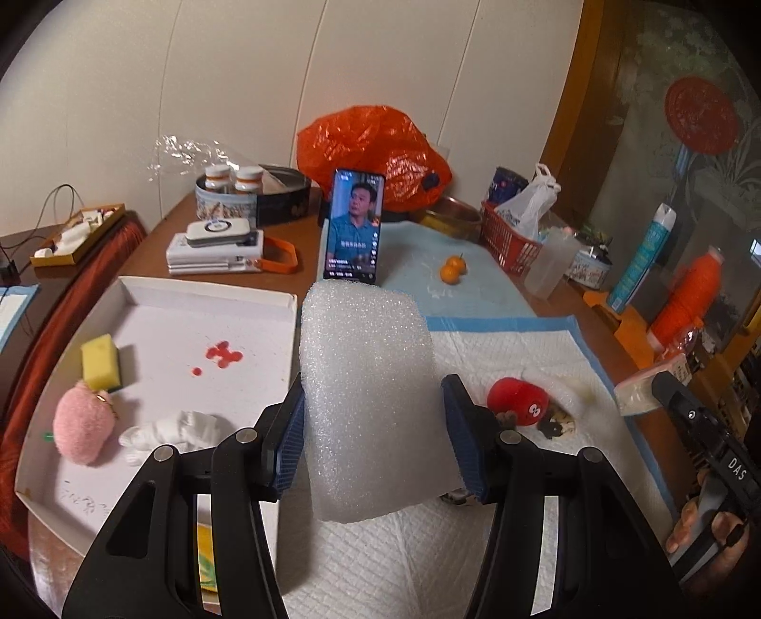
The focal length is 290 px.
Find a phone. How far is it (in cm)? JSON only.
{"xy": [352, 245], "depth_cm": 39.6}
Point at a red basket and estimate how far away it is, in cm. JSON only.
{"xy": [513, 252], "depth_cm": 57.5}
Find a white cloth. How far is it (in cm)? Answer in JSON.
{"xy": [191, 431], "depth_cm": 17.6}
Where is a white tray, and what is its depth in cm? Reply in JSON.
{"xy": [162, 325], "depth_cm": 28.2}
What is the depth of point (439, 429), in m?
0.115
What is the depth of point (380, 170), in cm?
54.1
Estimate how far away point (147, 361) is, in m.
0.240
